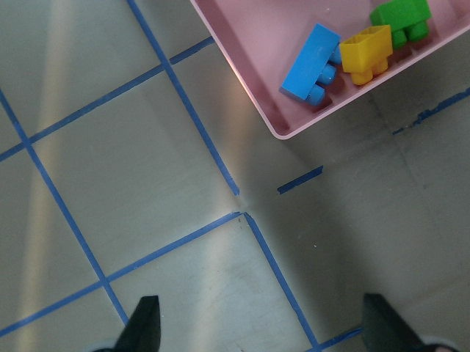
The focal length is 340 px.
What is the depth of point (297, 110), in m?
0.491
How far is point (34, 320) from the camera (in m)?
0.528
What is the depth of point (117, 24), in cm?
49.3
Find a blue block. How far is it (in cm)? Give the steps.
Location: (311, 70)
Opposite edges: (298, 98), (335, 33)
Size in pixels = √((335 - 298)² + (98 - 33)²) = 75 px
Actual size ≈ 9.8 cm
Distance = focal length · actual size / size in pixels = 340 · 9.8 / 75 = 44.4 cm
